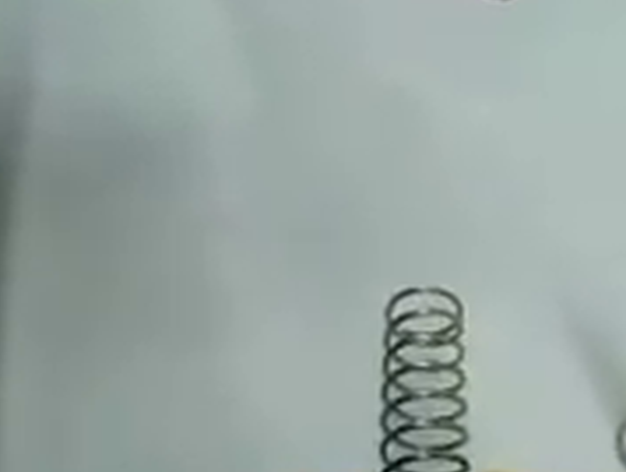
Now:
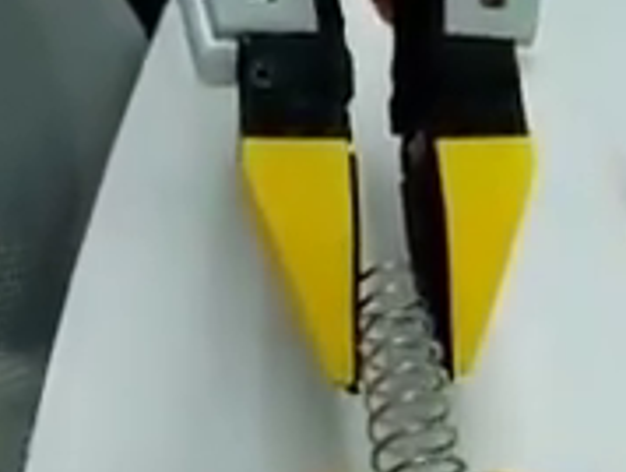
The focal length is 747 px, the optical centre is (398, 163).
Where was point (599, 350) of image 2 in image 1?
out of view
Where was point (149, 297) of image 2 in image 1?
out of view
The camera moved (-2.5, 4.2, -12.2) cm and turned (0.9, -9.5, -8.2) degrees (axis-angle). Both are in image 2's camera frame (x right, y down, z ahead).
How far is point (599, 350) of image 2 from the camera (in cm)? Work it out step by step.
In image 1: out of view, so can't triangulate
Estimated depth ≈ 21.5 cm
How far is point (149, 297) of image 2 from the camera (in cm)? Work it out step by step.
In image 1: out of view, so can't triangulate
Estimated depth ≈ 23.1 cm
